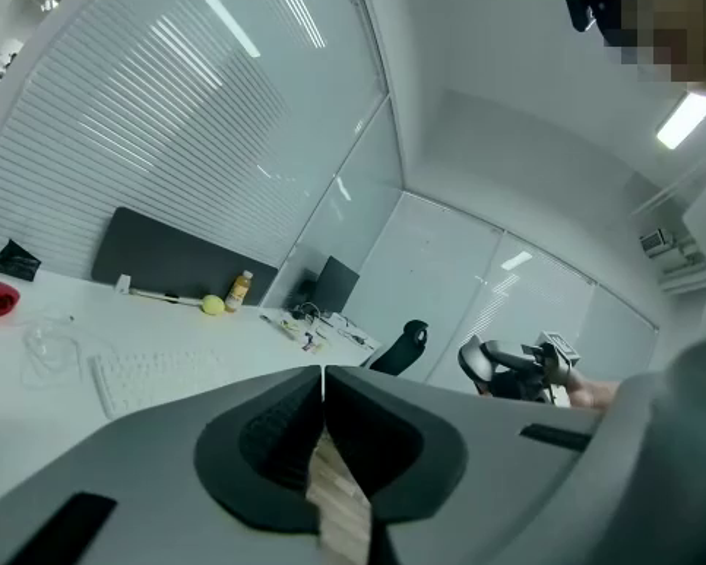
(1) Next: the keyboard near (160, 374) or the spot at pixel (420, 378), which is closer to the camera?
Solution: the keyboard near (160, 374)
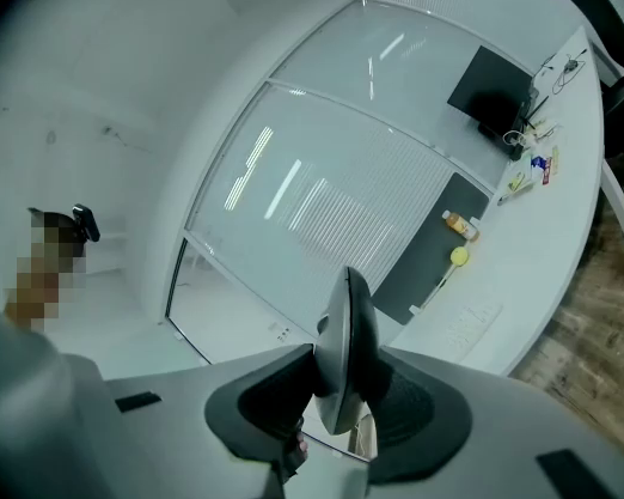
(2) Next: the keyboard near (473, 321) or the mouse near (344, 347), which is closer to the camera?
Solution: the mouse
